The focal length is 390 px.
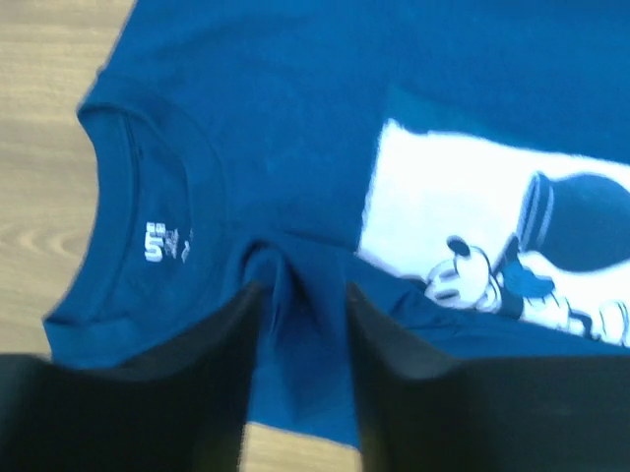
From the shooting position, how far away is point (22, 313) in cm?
25.9

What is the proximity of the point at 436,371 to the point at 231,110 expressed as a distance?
0.22m

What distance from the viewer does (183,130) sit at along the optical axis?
0.24 m

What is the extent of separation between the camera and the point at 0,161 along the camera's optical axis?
9.93 inches

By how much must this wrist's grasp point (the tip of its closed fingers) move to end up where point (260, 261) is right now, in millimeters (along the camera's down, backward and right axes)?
(-6, -83, -28)

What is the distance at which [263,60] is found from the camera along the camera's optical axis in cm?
23.0

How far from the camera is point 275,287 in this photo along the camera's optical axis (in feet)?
0.74

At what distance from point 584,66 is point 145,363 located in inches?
10.38

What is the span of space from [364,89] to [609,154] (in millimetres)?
145

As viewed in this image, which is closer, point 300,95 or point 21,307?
point 300,95

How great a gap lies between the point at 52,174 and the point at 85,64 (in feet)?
0.24

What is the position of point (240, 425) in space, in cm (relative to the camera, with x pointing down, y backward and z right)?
(5.1, -10.6, -2.1)

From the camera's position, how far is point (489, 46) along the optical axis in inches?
8.65

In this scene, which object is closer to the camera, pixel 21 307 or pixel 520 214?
pixel 520 214

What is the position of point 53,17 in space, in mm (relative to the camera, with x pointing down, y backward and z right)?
(-142, -242, -167)

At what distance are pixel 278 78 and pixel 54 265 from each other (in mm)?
191

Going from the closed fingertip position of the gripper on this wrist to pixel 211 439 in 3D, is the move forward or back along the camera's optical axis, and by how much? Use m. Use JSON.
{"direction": "back", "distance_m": 0.070}

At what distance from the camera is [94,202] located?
9.79 inches

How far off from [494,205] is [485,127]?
46 millimetres

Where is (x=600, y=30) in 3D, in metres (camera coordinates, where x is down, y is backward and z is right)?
(-0.118, -0.214, 0.159)

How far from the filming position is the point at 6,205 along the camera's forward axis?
25.4 cm

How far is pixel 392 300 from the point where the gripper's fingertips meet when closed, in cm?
9.2

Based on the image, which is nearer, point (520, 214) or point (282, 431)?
point (520, 214)

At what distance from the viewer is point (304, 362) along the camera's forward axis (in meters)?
0.23

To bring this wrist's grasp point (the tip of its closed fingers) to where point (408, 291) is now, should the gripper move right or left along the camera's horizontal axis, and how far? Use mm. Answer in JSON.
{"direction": "right", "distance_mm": 60}
